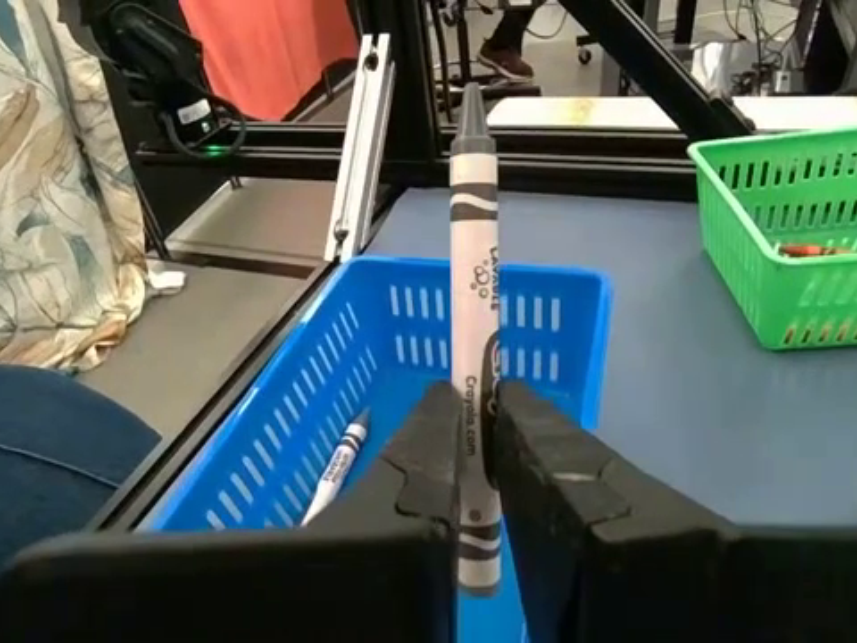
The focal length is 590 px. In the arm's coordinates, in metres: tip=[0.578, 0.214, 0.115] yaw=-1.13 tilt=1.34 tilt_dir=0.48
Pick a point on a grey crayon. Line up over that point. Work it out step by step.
Grey crayon: pixel (472, 306)
Going straight down, the gripper lands at: (479, 417)
Gap right in the image ≈ 0.000 m
Gap up in the image ≈ 0.005 m
Image right, in the arm's axes = (cos(yaw), sin(yaw)) = (cos(-1.13), sin(-1.13)) = (0.427, -0.904)
Image up, in the arm's axes = (-sin(yaw), cos(yaw)) = (0.904, 0.427)
Move = gap right × image right + gap up × image up = 0.000 × (0.427, -0.904) + 0.005 × (0.904, 0.427) = (0.005, 0.002) m
New position = tip + move = (0.578, 0.214) + (0.005, 0.002) = (0.583, 0.216) m
Distance to move = √(0.005² + 0.002²) = 0.005 m
Lined up to begin with (within 0.02 m)? 0.005 < 0.02, so yes
